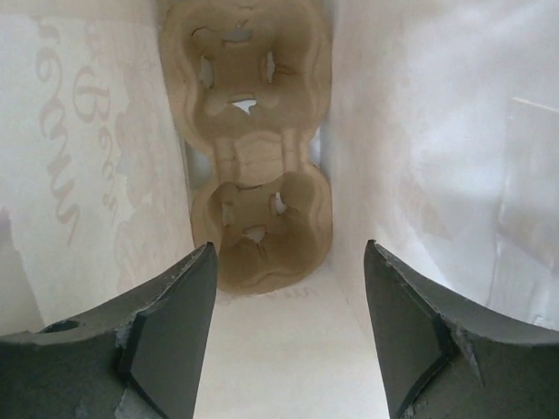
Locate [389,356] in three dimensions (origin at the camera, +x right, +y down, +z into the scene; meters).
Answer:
(0.031, 0.042, 0.110)

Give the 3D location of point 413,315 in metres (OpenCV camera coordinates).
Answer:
(0.030, 0.024, 0.088)

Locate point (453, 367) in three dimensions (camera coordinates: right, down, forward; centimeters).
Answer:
(3.0, 2.7, 6.6)

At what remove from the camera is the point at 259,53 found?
0.254 meters

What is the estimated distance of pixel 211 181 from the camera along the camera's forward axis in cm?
26.9

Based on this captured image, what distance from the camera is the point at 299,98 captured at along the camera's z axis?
25.8 cm

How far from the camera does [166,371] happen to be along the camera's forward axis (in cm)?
9.1

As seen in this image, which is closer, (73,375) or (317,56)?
(73,375)

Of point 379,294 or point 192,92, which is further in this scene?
point 192,92

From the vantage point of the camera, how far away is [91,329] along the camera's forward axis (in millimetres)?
72

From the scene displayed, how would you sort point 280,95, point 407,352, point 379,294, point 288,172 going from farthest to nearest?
1. point 288,172
2. point 280,95
3. point 379,294
4. point 407,352

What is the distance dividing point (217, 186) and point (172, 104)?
0.062m

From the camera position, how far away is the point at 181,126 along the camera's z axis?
0.244m

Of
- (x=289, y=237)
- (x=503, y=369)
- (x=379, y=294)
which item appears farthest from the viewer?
(x=289, y=237)

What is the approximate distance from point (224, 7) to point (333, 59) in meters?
0.074

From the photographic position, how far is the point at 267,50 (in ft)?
0.837

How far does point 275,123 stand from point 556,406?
235mm

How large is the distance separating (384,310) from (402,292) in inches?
0.82

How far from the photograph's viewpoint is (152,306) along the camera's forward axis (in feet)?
0.284

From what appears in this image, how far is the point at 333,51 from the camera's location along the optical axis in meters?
0.250

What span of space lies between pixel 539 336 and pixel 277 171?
0.227 metres

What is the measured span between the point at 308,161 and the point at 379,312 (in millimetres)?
181

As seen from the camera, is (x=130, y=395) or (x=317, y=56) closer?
(x=130, y=395)
